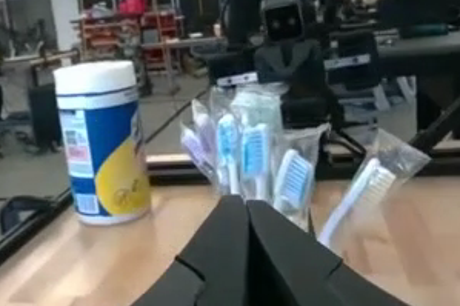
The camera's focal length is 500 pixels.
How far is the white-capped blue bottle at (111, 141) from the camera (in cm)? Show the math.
Real span ≈ 8.5 cm
Opposite edges: (65, 148), (141, 137)
Span in pixels = √((141 - 65)² + (148 - 137)²) = 77 px
Distance = focal length · real span / span in pixels = 500 · 8.5 / 77 = 55.2 cm
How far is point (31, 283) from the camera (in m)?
0.470
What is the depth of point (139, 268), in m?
0.469
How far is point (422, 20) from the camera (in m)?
1.063
